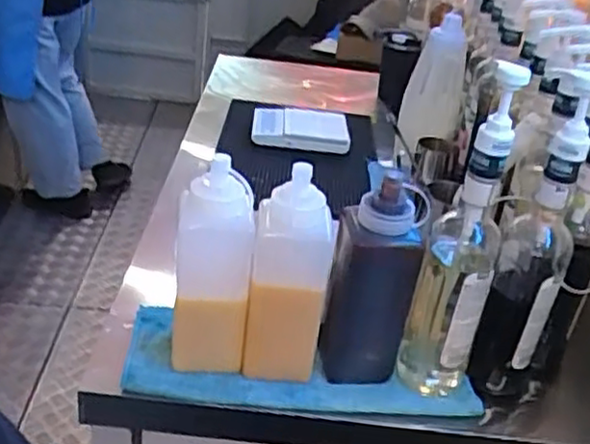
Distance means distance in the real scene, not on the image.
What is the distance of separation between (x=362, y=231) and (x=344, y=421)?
207mm

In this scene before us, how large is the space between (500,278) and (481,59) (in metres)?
0.55

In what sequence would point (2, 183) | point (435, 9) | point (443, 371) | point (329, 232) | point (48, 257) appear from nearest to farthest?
point (329, 232)
point (443, 371)
point (435, 9)
point (48, 257)
point (2, 183)

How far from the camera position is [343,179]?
4.316 ft

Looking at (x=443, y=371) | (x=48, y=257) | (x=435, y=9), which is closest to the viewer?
(x=443, y=371)

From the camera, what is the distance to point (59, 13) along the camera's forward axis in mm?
2188

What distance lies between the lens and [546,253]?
0.73m

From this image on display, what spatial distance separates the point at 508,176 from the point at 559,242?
21.4 cm

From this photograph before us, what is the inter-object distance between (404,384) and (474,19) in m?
0.72

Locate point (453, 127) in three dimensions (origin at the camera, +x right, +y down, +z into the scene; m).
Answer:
(0.279, -0.166, 1.243)

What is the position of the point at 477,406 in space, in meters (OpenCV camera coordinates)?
(0.199, 0.201, 0.768)

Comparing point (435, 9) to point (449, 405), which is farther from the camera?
point (435, 9)

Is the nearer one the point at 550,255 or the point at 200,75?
the point at 550,255

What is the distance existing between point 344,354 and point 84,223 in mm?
1818

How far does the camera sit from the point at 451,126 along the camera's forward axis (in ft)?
4.06

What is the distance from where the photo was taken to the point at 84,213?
243.5 centimetres

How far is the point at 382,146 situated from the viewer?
1628mm

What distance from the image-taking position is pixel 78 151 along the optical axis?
2404mm

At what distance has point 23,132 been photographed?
240.2 cm

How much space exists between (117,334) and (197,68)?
119.5 cm

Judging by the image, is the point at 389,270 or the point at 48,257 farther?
the point at 48,257

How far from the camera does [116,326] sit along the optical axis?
202.7 cm

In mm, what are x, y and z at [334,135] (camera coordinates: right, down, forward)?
(72, -157, 1285)
